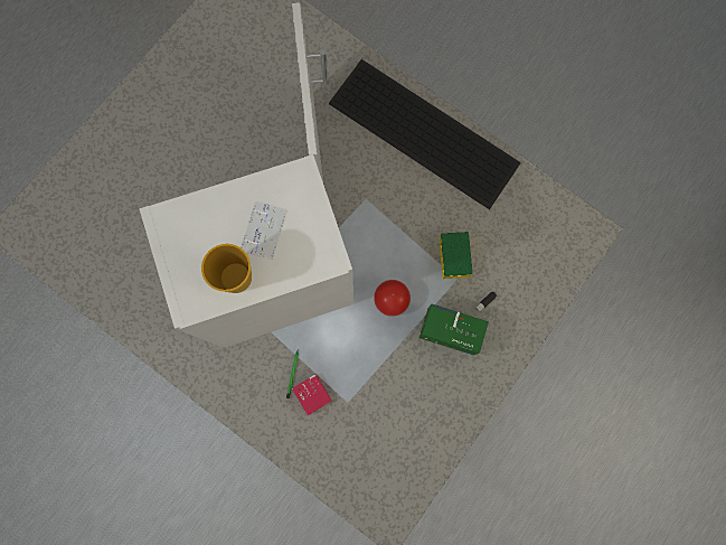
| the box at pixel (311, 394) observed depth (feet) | 5.0 |
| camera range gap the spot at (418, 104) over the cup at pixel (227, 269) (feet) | 1.5 |
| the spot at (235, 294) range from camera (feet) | 3.8 |
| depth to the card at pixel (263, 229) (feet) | 3.9 |
